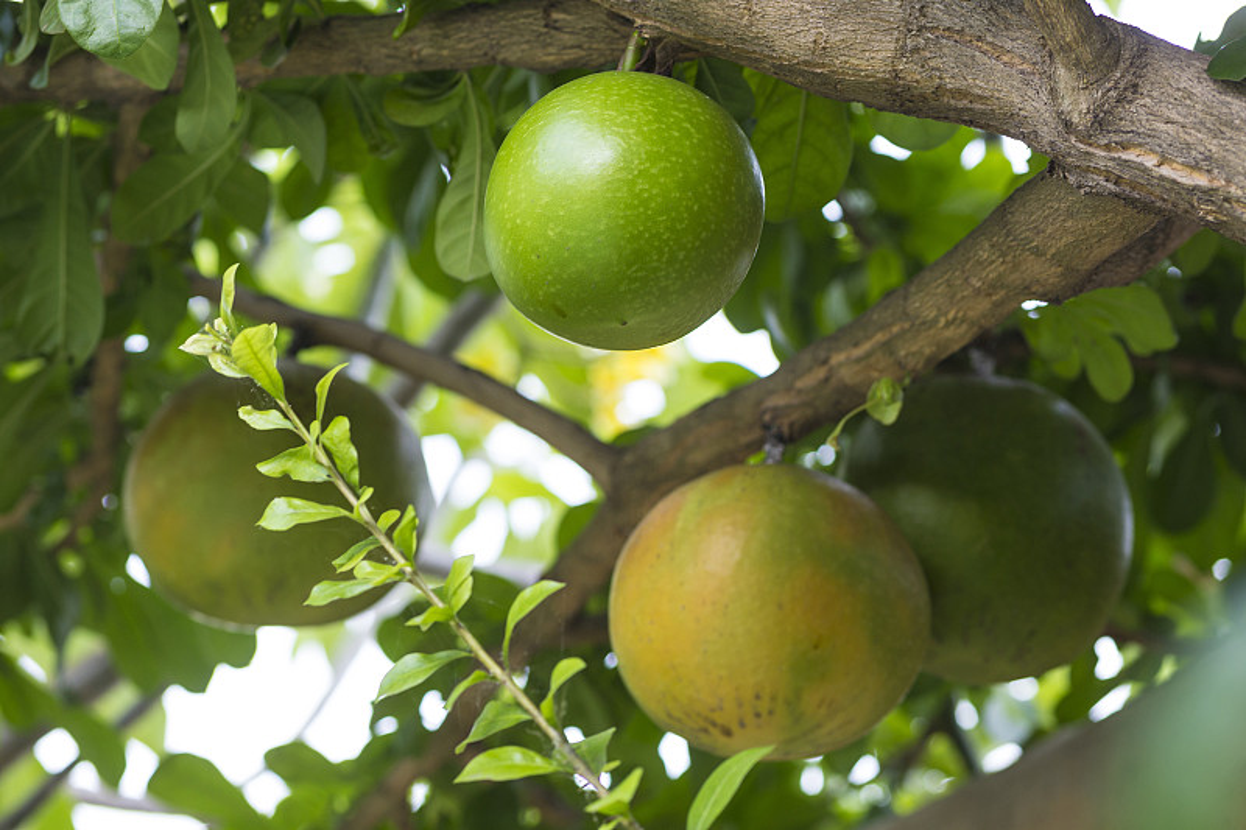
Query: Can u tell how long the shaded leaf at (416, 670) is
Round it. Use a full sentence.
Result: The actual length of the shaded leaf at (416, 670) is close to 4cm.
Query: Looking at the picture, what's the actual width of the green leaf at (63, 273)? Round it. Use a full sentence.
Result: To fit around the green leaf at (63, 273), the fingers should spread 4cm.
Query: Give me a length estimate for the green leaf at (63, 273). Round it. Use a full sentence.
Result: The longest side of the green leaf at (63, 273) is approximately 13cm.
Query: Does the green fruit at (768, 611) measure wider than 31cm across? Yes or no?
Result: No
Query: When you look at this photo, can you tell me which of the two, the green leaf at (63, 273) or the shaded leaf at (416, 670), is positioned farther away from the camera that took it? Use a full sentence.
Result: In terms of distance to the camera, between the green leaf at (63, 273) and the shaded leaf at (416, 670) the larger belongs to the green leaf.
Query: Farther one, the green fruit at (768, 611) or the small branch at (433, 374)? Use a full sentence.
Result: Of the green fruit at (768, 611) and the small branch at (433, 374), the one farther from the camera is the small branch.
